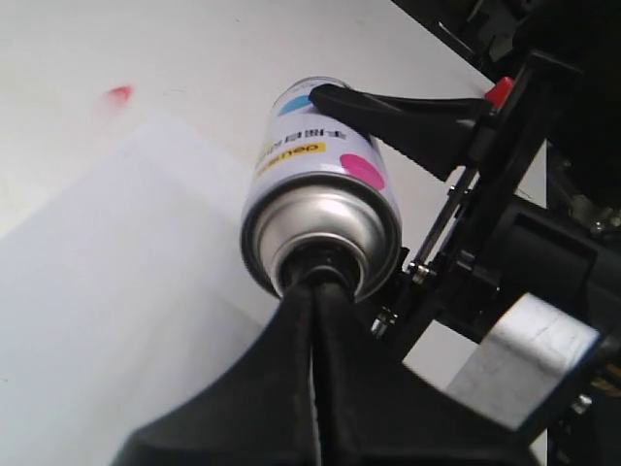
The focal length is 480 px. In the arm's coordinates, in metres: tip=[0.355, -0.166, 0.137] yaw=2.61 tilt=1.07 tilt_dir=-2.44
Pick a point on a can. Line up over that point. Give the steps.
Can: pixel (324, 199)
Where the gripper would land: (137, 444)
Offset right in the image ≈ 0.002 m
Offset up in the image ≈ 0.043 m
Image right, in the arm's axes = (cos(yaw), sin(yaw)) = (cos(2.61), sin(2.61)) = (-0.862, 0.507)
Image up, in the arm's axes = (-sin(yaw), cos(yaw)) = (-0.507, -0.862)
Move = offset right × image right + offset up × image up = 0.002 × (-0.862, 0.507) + 0.043 × (-0.507, -0.862) = (-0.024, -0.036) m
Target = tip + move = (0.355, -0.166) + (-0.024, -0.036) = (0.331, -0.202) m
Length of the move = √((-0.024)² + (-0.036)²) = 0.043 m
Lined up already (within 0.02 m)? 0.043 ≥ 0.02, so no
